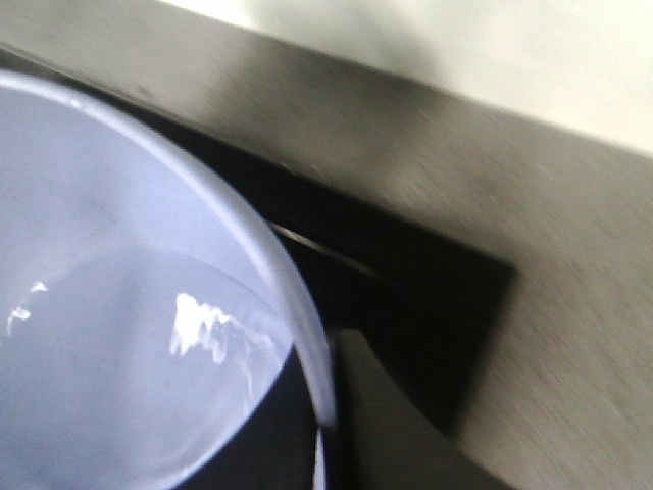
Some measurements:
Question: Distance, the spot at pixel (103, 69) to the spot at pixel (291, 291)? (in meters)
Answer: 0.430 m

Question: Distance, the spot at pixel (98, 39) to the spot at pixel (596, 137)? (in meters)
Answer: 0.444 m

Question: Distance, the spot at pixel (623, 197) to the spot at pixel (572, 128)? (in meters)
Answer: 0.060 m

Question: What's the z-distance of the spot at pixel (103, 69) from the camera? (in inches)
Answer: 18.4 in

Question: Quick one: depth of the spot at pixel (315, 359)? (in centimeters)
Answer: 9.8 cm

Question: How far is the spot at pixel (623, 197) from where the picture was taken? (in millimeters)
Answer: 330 mm

